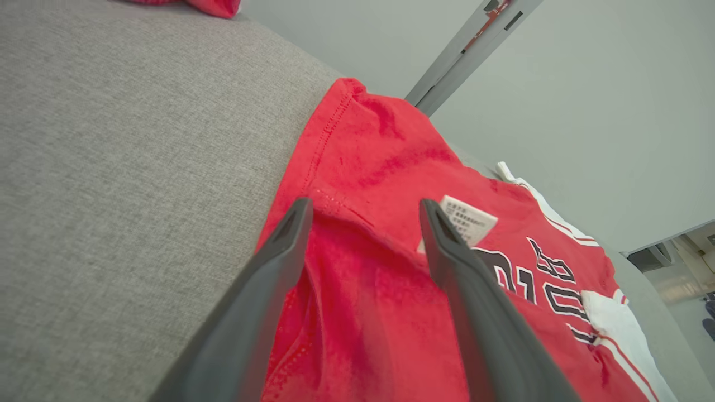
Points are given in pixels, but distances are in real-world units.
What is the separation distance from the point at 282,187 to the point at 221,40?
146mm

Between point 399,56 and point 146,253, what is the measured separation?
1.749 feet

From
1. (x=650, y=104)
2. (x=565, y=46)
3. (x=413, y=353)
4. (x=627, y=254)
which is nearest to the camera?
(x=413, y=353)

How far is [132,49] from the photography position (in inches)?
6.13

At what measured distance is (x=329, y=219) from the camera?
14.1cm

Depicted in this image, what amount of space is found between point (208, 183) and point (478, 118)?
1.987ft

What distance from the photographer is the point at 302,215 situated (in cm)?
9.1

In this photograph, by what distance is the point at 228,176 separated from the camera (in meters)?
0.140

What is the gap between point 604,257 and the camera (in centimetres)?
33.1

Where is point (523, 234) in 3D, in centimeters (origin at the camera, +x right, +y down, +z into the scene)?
(15.1, 4.0, 24.4)

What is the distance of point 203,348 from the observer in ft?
0.176

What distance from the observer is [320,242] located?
13.8 centimetres

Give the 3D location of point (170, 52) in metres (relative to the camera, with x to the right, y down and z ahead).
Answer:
(-0.121, -0.090, 0.170)

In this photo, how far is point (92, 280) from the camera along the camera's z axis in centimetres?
9.2

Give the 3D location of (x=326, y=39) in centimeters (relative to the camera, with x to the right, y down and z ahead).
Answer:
(-6.0, -28.9, 51.2)

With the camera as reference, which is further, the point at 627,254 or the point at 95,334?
the point at 627,254

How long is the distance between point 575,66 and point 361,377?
652 millimetres

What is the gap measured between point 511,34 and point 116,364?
629 millimetres

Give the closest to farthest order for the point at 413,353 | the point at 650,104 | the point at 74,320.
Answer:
the point at 74,320 < the point at 413,353 < the point at 650,104

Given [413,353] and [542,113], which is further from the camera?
[542,113]

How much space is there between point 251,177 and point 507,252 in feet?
0.643

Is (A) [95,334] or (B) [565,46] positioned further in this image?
(B) [565,46]

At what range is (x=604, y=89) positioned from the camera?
1.727 ft
